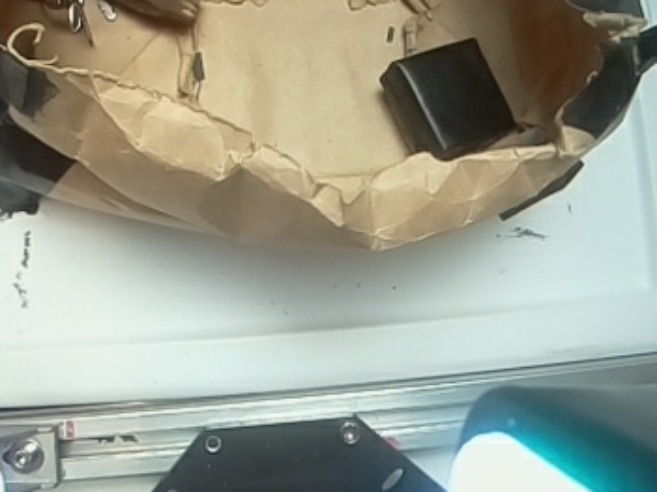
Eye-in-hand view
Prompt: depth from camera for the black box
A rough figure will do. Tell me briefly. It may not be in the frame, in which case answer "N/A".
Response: The black box lies at roughly 283 millimetres from the camera.

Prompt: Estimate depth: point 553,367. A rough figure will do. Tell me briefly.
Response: Point 553,367 is at a depth of 317 millimetres.

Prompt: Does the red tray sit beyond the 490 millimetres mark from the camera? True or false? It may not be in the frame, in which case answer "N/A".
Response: N/A

